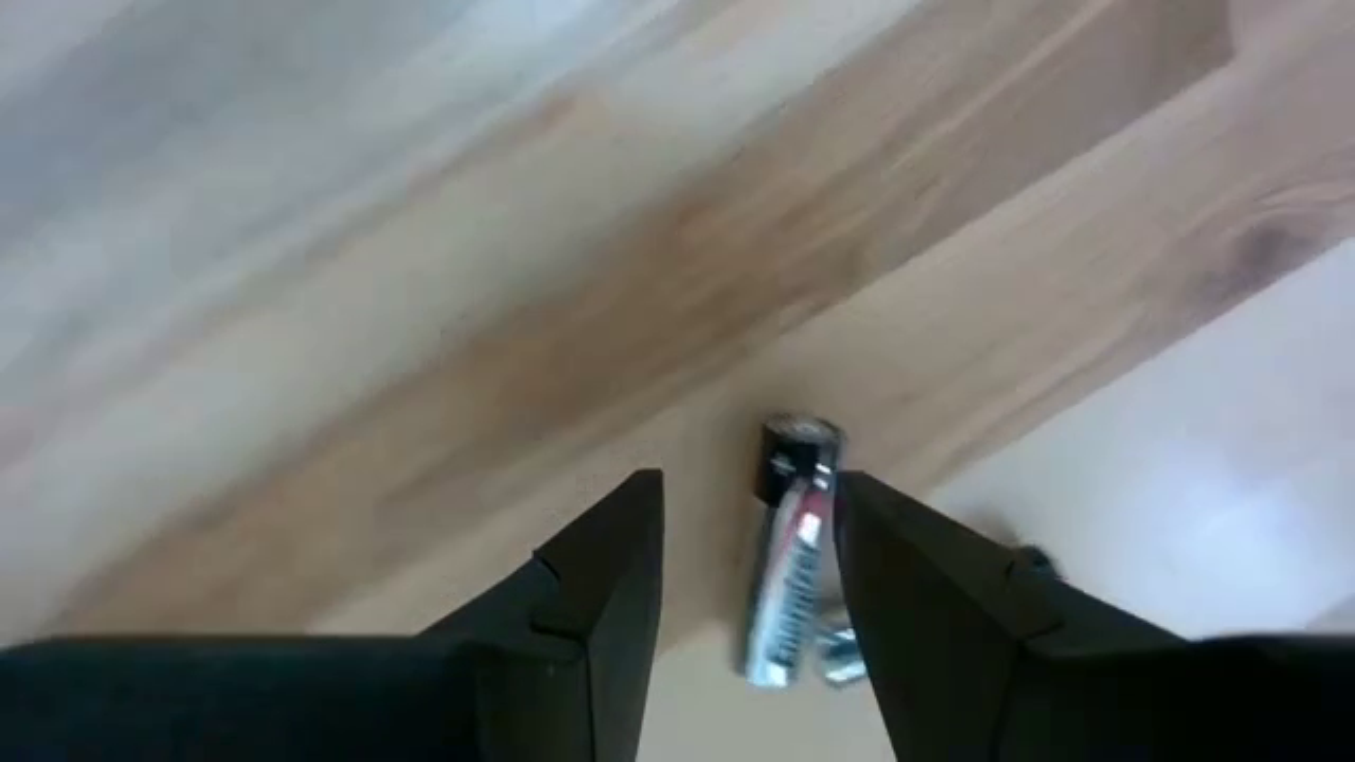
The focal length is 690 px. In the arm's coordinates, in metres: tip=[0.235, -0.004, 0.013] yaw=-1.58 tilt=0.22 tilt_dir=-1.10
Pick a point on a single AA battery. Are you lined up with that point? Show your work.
Single AA battery: at (786, 553)
Spot straight below the gripper: (719, 469)
Gap right in the picture ≈ 0.011 m
Gap up in the picture ≈ -0.015 m
Picture right, in the arm's axes = (cos(yaw), sin(yaw)) = (cos(-1.58), sin(-1.58)) = (-0.009, -1.000)
Picture up, in the arm's axes = (-sin(yaw), cos(yaw)) = (1.000, -0.009)
Move = gap right · picture right + gap up · picture up = 0.011 · (-0.009, -1.000) + (-0.015) · (1.000, -0.009) = (-0.015, -0.011) m
Target = tip + move = (0.235, -0.004) + (-0.015, -0.011) = (0.220, -0.015) m
Length of the move = √((-0.015)² + (-0.011)²) = 0.019 m
Lined up (within 0.02 m)? 0.019 < 0.02, so yes
